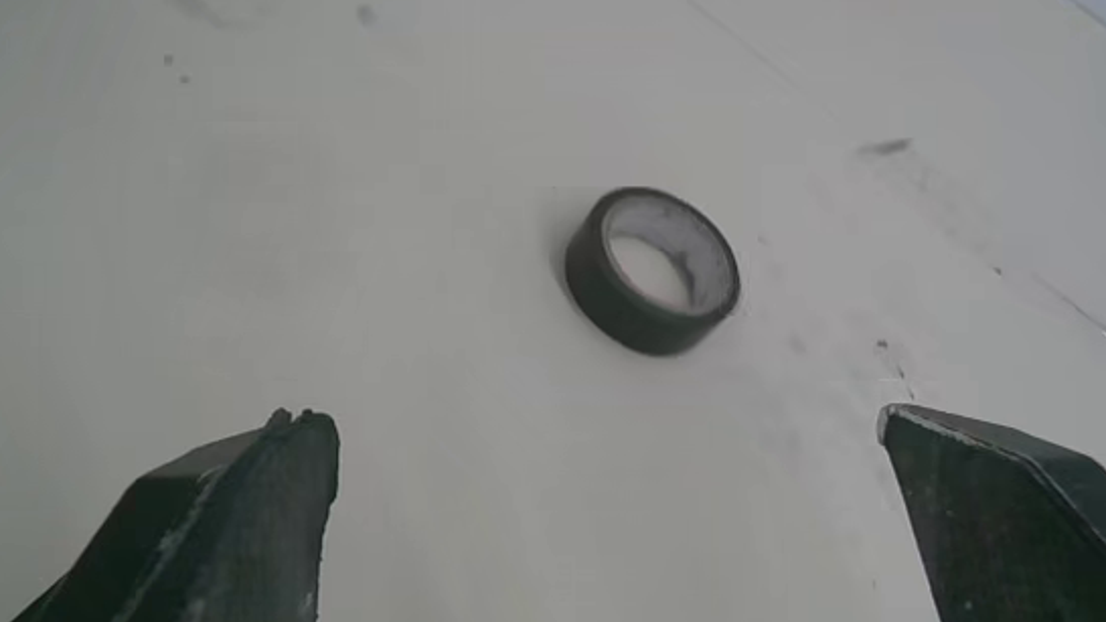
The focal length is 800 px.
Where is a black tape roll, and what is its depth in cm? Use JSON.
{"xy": [659, 217], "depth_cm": 24.1}
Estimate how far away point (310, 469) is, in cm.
9.2
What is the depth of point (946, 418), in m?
0.09
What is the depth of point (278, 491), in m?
0.08
